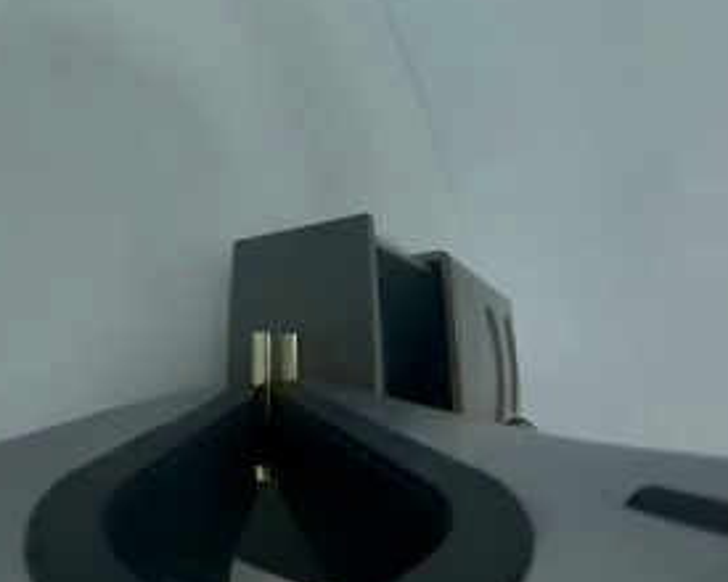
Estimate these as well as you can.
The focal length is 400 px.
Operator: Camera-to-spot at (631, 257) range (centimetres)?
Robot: About 55.9 centimetres.
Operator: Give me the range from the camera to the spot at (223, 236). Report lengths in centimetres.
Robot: The depth is 15.2 centimetres.
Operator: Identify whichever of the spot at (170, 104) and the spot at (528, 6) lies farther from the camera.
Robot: Looks like the spot at (528, 6).
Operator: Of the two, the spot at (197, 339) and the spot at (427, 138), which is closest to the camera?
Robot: Looks like the spot at (197, 339).
